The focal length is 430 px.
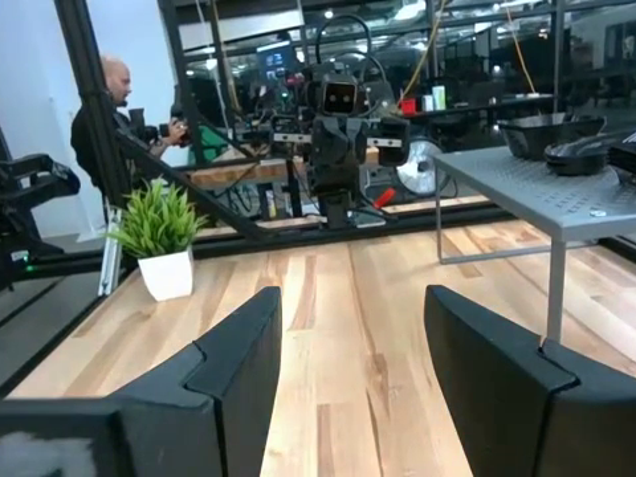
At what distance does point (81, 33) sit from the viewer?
0.649 m

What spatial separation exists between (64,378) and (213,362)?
48.2 centimetres

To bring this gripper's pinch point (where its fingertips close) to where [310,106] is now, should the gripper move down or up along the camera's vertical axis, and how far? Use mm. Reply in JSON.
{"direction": "up", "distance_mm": 202}

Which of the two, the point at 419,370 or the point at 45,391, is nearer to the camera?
the point at 419,370

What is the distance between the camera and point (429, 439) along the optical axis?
316 mm

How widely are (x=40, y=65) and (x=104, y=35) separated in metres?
0.543

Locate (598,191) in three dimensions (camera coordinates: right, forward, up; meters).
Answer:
(0.216, 0.326, 0.036)

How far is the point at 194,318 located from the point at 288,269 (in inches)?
6.86

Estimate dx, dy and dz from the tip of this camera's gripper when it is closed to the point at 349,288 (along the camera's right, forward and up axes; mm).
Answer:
(30, 466, -48)

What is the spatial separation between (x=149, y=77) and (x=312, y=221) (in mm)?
3333

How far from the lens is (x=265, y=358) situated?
0.084 meters

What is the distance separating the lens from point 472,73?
413.6 cm

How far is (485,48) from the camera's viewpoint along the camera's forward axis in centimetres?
408.4

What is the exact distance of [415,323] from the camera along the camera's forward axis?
0.470 m

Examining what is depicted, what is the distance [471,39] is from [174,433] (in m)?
4.713

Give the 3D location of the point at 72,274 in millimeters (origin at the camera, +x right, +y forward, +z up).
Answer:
(-443, 776, -66)

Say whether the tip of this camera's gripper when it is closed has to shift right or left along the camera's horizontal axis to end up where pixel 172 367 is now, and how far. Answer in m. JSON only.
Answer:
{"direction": "left", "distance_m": 0.034}

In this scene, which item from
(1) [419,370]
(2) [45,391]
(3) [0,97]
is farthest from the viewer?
(3) [0,97]

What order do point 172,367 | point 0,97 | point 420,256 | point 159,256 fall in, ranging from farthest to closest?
point 0,97 → point 420,256 → point 159,256 → point 172,367

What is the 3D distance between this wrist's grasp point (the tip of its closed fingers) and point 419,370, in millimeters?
315

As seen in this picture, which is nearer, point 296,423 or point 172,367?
point 172,367

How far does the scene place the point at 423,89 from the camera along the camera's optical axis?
13.774 feet

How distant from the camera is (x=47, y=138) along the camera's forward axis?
3.486 metres

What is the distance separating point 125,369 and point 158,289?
16.3cm

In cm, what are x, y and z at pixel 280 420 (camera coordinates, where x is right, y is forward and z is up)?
(-3.1, 35.7, -15.1)

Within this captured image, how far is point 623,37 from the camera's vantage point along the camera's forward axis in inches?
151.83

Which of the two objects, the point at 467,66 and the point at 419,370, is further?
the point at 467,66
